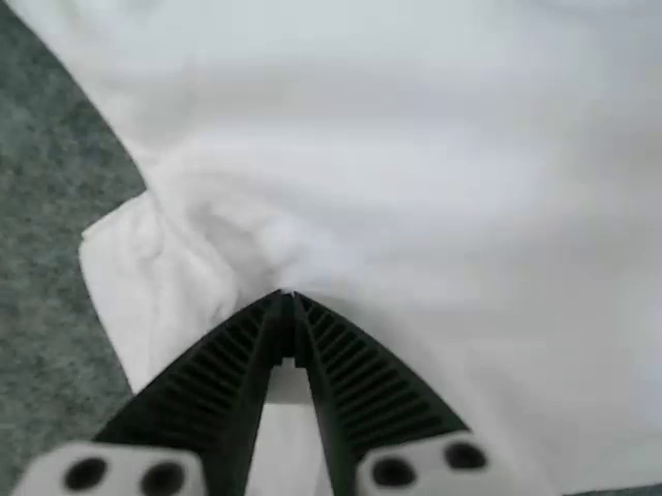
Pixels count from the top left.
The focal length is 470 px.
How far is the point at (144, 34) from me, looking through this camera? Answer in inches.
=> 4.2 inches
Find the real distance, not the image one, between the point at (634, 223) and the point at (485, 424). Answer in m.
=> 0.069 meters
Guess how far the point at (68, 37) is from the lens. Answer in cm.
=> 10.5 centimeters
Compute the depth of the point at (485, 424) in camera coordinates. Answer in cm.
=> 13.9 centimeters
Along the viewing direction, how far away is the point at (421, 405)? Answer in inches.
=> 3.6 inches
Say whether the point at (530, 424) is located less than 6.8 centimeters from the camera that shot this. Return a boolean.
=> False
